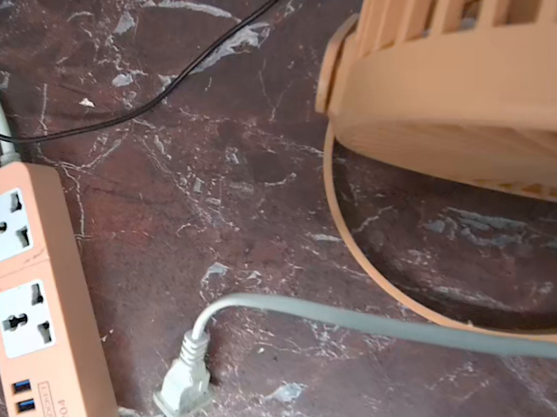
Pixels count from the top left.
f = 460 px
Operator: Let me check the distance from the spot at pixel x=450, y=369 to the loose white plug at x=186, y=382. No need to be exact. Reply in plain English.
Robot: It comes to 4 inches.
Operator: How far into the scene is the spot at pixel x=535, y=109, counting from the camera? No need to be exact. Reply in plain English.
Robot: Roughly 4 inches from the viewpoint.
Operator: Estimate how far from the lens the loose white plug at x=186, y=382 is. No need to be exact. Reply in plain English.
Robot: Around 8 inches.
Operator: From the camera, how far is the spot at pixel x=103, y=55? No need to be exact. Reply in plain English.
Robot: About 10 inches from the camera.
Operator: I'd like to know the distance between the spot at pixel x=103, y=55 and the spot at pixel x=173, y=68. No need to be exact. Reply in plain English.
Robot: That's roughly 2 inches.
Operator: The spot at pixel x=93, y=5 is how far from the camera? No need to be exact. Reply in plain English.
Robot: Depth: 10 inches.
Operator: Guess how far the spot at pixel x=450, y=369 is from the lens. No need to be exact. Reply in plain English.
Robot: The spot at pixel x=450, y=369 sits about 9 inches away.
Operator: What's the range from the camera to the spot at pixel x=121, y=128? No need to be exact. Reply in plain English.
Robot: Looks like 10 inches.
